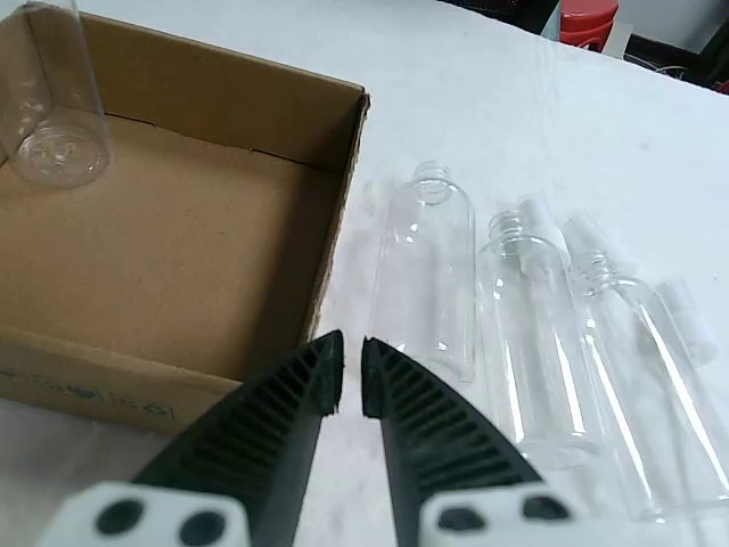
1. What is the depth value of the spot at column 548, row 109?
336 mm
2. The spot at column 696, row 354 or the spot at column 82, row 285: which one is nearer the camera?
the spot at column 82, row 285
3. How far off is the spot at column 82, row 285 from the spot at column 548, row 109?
287 mm
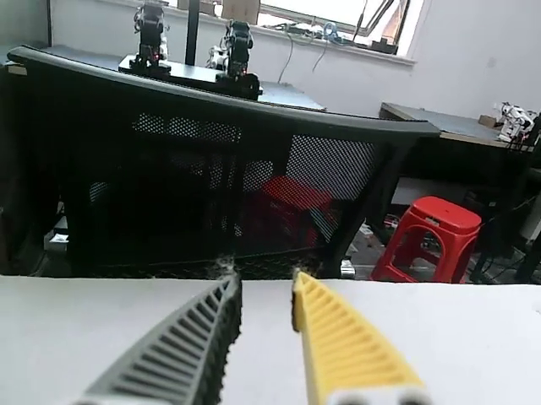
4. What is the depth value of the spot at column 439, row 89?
2097 mm
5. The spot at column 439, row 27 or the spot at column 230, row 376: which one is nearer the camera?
the spot at column 230, row 376
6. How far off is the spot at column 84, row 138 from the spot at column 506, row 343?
512 mm
